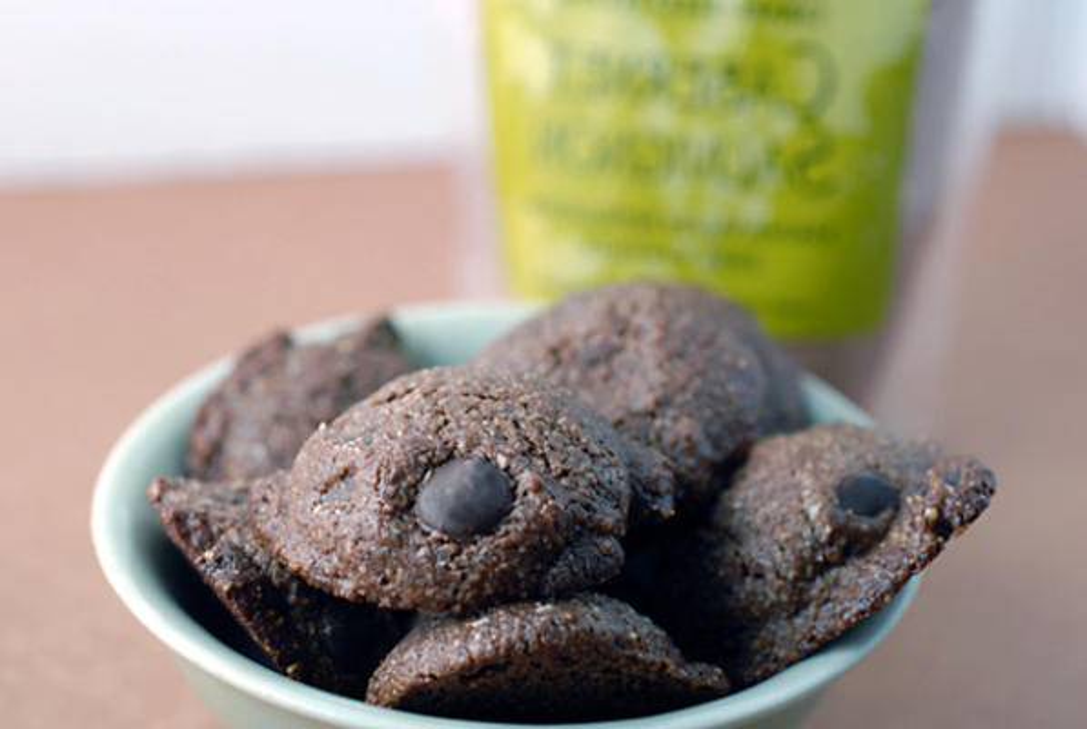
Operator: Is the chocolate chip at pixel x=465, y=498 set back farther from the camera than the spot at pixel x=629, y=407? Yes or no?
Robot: no
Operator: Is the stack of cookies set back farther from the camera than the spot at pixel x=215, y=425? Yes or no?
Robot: no
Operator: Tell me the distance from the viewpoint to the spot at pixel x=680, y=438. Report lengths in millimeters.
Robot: 223
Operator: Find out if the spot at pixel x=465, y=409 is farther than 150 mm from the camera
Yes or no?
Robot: yes
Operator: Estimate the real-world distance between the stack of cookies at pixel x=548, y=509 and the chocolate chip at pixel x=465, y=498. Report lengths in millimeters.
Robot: 9
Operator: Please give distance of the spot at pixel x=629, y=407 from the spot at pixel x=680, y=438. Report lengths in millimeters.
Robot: 8
